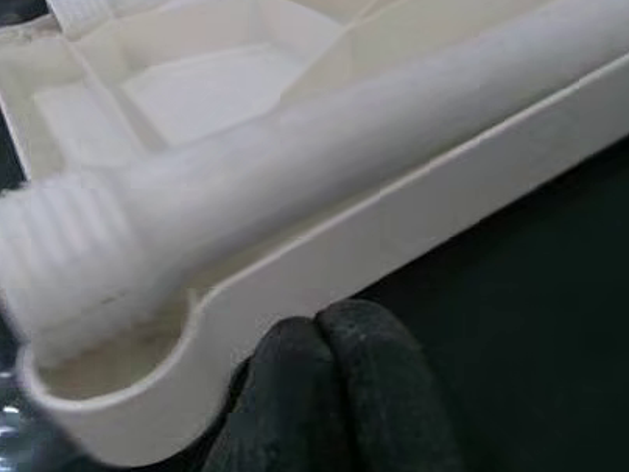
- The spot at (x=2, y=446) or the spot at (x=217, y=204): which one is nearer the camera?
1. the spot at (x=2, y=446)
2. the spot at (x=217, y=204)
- 2. the spot at (x=217, y=204)
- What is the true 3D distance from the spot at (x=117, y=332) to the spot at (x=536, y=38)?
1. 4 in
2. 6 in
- 2. 6 in
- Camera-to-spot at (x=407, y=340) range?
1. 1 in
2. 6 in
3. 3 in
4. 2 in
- 3. 3 in
